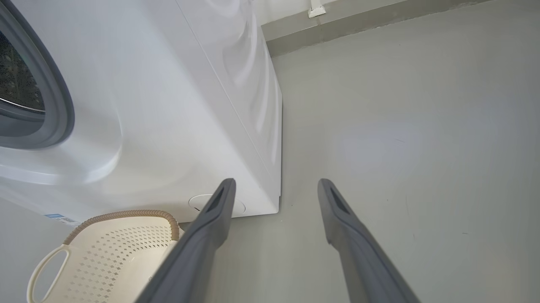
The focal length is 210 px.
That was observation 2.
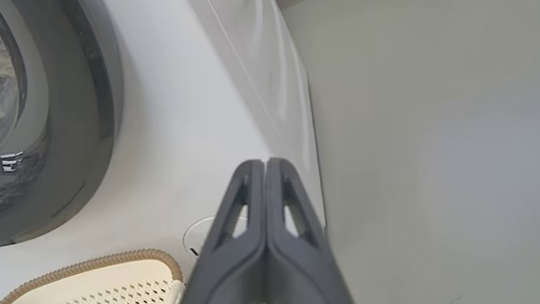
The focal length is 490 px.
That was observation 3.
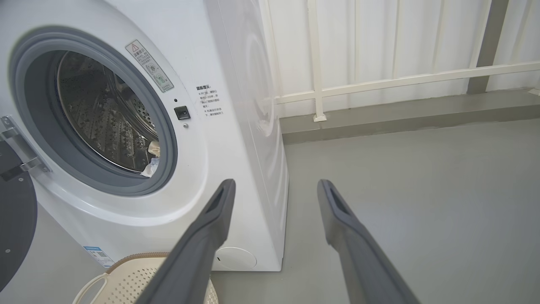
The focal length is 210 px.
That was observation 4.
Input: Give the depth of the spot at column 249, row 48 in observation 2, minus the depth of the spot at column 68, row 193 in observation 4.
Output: -0.084 metres
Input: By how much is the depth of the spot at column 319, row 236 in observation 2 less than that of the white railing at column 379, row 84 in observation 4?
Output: 0.668 metres
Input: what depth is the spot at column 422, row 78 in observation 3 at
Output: 0.800 metres
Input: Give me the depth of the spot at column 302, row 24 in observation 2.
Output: 0.846 metres
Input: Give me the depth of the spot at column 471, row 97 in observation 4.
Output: 1.078 metres
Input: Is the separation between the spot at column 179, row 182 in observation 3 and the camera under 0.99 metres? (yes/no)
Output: Yes
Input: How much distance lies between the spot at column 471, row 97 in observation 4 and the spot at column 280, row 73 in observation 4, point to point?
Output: 1.036 metres
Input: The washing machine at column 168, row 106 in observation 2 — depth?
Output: 0.213 metres
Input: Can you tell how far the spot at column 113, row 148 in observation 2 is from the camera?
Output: 0.294 metres
